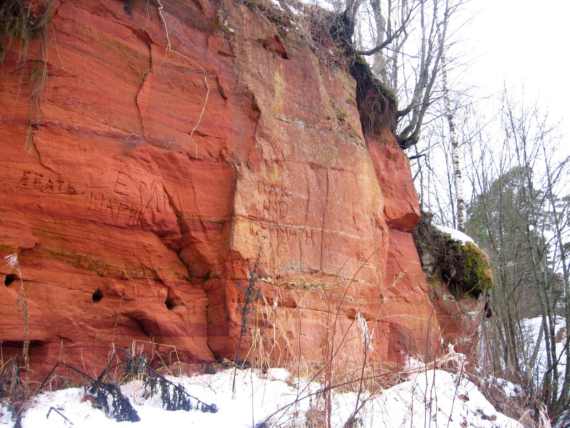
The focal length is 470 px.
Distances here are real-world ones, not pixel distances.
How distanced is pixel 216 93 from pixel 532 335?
12750 millimetres

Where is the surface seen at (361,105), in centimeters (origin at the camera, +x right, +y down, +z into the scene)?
(141, -200, 862)

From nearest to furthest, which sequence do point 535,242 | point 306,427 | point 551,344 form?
point 306,427, point 551,344, point 535,242

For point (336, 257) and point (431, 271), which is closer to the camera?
point (336, 257)

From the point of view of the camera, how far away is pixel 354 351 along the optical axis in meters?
5.96

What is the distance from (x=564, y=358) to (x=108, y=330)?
17644 millimetres

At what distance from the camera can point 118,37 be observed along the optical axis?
18.8 ft

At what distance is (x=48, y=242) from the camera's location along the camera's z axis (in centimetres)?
471

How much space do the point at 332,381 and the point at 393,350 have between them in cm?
403

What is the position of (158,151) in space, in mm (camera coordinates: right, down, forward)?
(-1511, -743, 5609)

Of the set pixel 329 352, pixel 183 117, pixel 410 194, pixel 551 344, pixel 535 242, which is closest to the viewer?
pixel 329 352

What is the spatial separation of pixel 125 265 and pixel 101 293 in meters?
0.38

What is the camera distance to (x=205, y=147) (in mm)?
5996

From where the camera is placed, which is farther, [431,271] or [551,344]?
[551,344]

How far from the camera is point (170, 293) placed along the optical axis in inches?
212

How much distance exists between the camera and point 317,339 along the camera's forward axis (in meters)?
5.67

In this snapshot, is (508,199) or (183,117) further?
(508,199)

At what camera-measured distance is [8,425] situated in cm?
297

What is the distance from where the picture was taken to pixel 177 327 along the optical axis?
519cm

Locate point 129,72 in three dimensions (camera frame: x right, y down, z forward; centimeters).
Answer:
(-188, -171, 569)

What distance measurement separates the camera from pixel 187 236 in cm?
561

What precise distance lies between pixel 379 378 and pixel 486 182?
13547 mm

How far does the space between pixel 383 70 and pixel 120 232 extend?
30.0 ft
